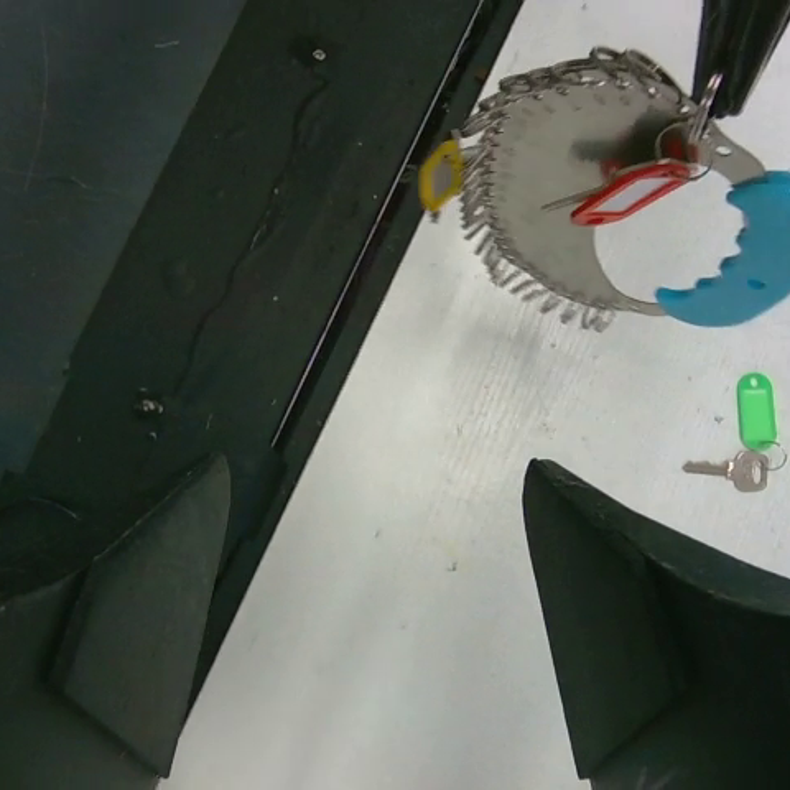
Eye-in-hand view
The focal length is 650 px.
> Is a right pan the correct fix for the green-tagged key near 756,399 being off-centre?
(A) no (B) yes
(B) yes
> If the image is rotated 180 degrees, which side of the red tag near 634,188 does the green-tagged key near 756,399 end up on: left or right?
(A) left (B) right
(A) left
